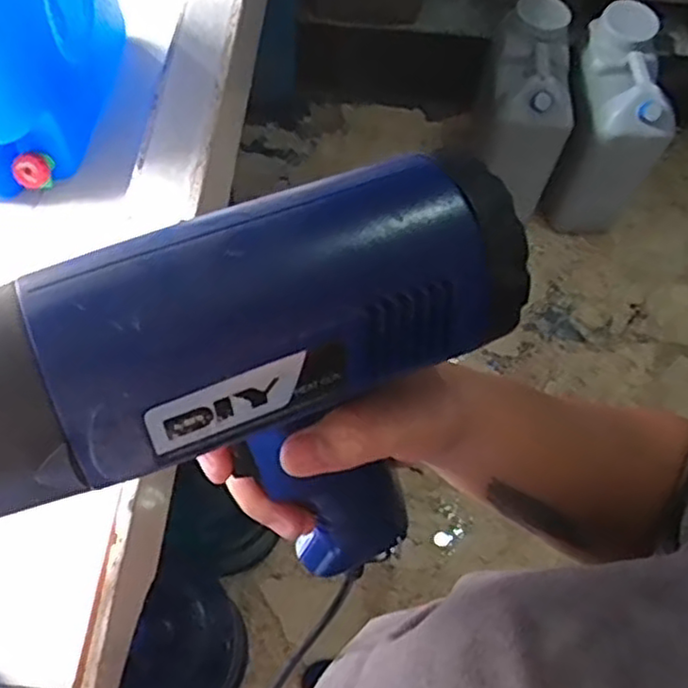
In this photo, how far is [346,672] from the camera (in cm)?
41.7

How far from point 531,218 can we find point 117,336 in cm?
171.5

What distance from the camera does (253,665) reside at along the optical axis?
1.255 metres

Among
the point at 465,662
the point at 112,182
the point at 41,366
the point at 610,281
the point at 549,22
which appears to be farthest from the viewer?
the point at 610,281

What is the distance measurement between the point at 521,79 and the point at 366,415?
1313 millimetres

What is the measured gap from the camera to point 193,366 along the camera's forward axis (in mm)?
188

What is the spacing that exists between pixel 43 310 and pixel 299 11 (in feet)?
5.571

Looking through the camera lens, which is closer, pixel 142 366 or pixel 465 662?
pixel 142 366

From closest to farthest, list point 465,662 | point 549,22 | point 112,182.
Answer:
point 465,662
point 112,182
point 549,22

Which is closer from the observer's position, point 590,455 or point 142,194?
point 590,455

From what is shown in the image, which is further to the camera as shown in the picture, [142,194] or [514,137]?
[514,137]

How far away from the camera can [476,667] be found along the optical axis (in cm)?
27.5

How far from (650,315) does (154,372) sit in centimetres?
162.9

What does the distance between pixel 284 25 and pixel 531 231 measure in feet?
2.584

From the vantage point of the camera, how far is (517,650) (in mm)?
267

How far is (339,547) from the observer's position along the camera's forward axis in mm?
314

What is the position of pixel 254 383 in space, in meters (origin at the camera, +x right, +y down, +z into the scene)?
(-0.025, 0.011, 0.195)

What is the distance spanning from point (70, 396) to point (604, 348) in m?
1.580

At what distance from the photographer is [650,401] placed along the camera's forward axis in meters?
1.504

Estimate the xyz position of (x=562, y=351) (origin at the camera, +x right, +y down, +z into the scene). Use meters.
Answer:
(0.492, 0.017, 1.601)

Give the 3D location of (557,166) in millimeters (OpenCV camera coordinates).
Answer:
(493, -412, 1639)

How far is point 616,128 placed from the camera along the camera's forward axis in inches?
57.90

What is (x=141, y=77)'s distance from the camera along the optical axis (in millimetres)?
913
